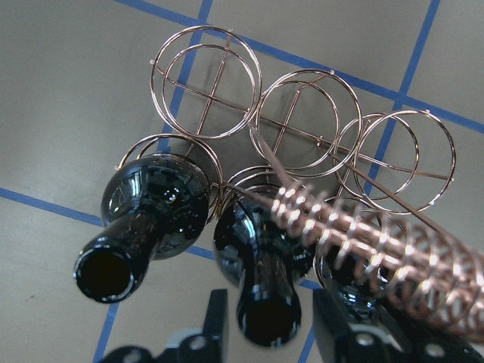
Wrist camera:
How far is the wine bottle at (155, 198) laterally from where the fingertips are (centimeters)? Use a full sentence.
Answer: The left/right displacement of the wine bottle at (155, 198) relative to the tool tip is 6.6 centimeters left.
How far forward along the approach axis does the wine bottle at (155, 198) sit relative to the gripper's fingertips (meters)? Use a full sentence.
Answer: Looking down the gripper's axis, the fingertips are behind the wine bottle at (155, 198) by 0.056 meters.
